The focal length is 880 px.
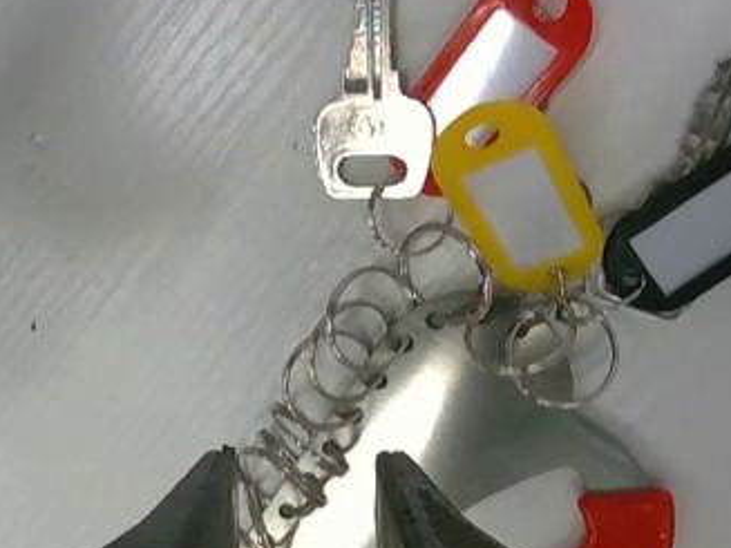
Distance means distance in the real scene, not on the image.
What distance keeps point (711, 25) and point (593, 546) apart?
0.363 feet

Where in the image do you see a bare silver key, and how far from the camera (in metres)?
(372, 52), 0.179 metres

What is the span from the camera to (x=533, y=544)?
0.651 feet

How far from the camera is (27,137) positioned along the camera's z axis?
19.0cm

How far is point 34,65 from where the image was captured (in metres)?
0.187

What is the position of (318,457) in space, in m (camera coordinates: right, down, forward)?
(-0.011, 0.043, 0.199)

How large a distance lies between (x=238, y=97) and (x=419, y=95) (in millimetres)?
37

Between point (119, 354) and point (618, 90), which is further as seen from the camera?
point (119, 354)

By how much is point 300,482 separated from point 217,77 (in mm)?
92

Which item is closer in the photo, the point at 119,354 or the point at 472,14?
the point at 472,14

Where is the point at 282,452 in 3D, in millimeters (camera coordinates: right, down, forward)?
(-19, 42, 200)

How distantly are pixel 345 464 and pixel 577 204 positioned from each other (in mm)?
77

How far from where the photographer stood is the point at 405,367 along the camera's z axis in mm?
192

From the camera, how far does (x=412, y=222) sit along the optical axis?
0.186 meters

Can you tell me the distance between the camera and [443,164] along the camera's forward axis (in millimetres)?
176

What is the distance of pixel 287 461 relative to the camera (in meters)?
0.200

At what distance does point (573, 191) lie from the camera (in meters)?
0.176
